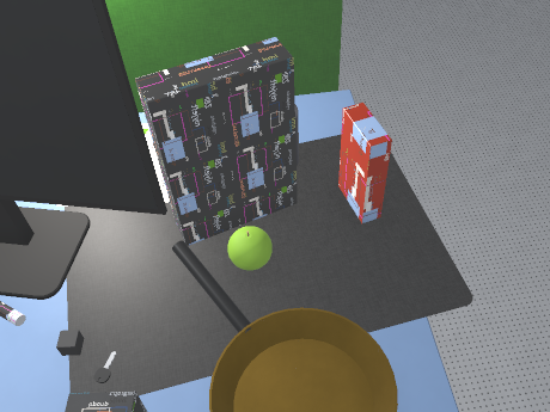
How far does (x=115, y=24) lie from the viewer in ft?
3.882

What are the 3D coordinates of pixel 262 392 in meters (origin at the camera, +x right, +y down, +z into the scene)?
(-0.017, 0.251, 0.771)

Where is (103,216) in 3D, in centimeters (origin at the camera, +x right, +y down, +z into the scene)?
(-29.5, 1.8, 99.1)

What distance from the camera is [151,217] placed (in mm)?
984

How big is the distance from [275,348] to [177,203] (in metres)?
0.257

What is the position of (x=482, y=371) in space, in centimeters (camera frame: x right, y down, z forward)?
(64.5, 51.7, 175.7)

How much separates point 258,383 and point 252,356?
4.0 centimetres

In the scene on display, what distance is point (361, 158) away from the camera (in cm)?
86.5

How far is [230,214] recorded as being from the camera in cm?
93.1

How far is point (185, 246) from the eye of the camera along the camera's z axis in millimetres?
852

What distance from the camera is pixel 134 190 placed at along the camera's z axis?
2.541ft

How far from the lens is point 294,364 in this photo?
31.27 inches

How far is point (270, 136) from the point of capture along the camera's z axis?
847 mm

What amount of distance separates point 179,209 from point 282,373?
0.939 ft

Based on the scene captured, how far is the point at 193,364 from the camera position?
806mm

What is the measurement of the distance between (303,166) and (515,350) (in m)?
1.165
